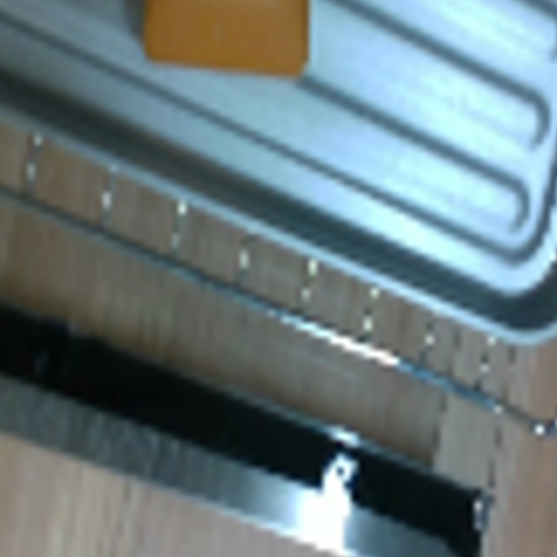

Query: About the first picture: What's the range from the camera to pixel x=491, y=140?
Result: Somewhere near 289 mm.
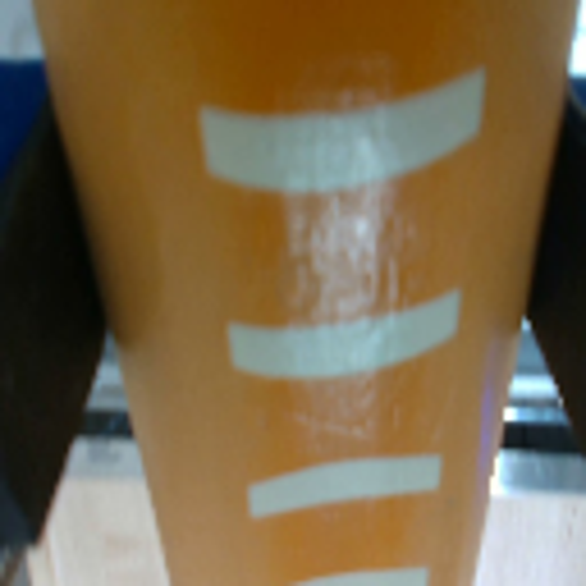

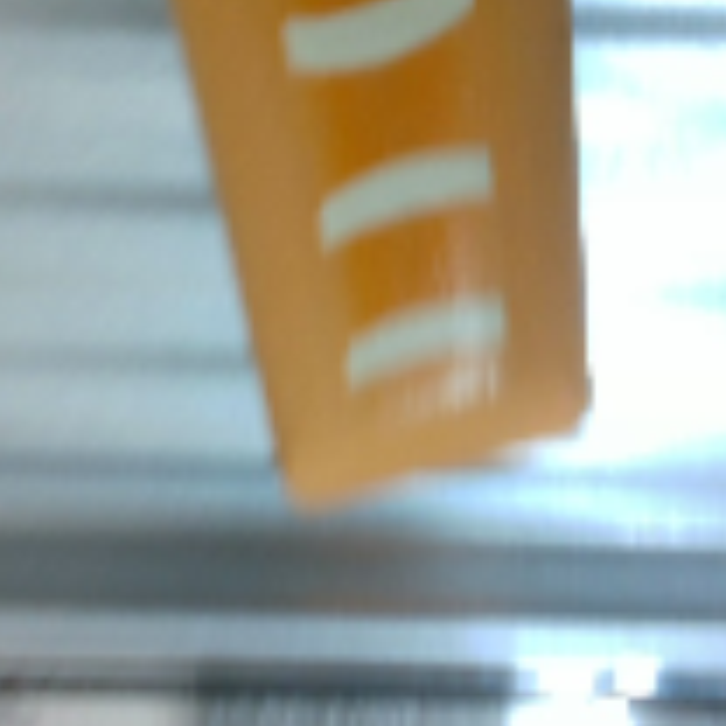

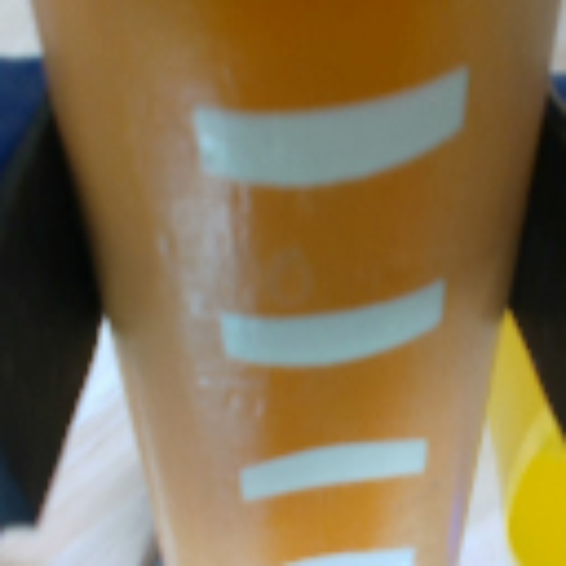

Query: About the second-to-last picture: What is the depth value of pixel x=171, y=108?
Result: 138 mm.
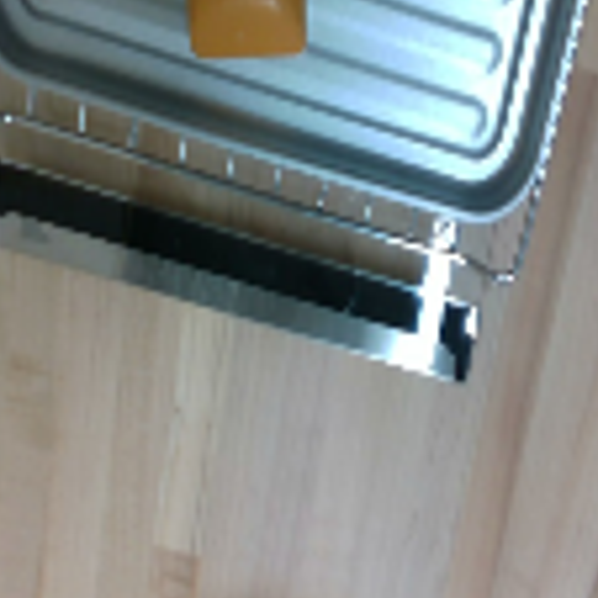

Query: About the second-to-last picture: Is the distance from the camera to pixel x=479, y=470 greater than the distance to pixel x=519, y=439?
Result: Yes
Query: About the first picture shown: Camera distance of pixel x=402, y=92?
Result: 282 mm from the camera.
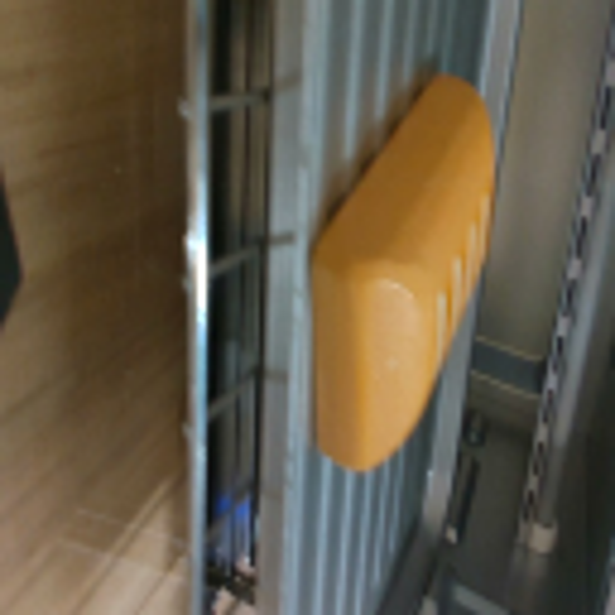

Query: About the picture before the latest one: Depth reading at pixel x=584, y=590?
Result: Somewhere near 471 mm.
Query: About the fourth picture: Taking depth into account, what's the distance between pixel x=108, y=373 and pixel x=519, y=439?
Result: Around 130 mm, point to point.
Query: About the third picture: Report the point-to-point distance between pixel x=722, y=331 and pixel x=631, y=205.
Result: Estimated: 25 mm.
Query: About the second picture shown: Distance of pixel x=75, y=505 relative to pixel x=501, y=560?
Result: 247 mm
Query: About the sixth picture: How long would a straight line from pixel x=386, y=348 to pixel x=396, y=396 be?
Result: roughly 12 mm
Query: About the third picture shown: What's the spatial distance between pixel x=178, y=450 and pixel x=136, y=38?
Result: Roughly 53 mm.
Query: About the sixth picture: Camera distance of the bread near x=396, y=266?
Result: Maybe 144 mm.
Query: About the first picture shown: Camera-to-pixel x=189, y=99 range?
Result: 270 mm or so.
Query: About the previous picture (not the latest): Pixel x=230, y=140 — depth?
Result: That's 289 mm.
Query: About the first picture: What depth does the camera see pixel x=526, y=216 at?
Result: Depth: 292 mm.
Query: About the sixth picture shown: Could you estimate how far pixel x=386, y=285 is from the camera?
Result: About 143 mm from the camera.
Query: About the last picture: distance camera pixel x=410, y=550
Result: I'd say 311 mm.
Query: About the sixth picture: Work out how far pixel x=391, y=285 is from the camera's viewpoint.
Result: Looks like 143 mm.
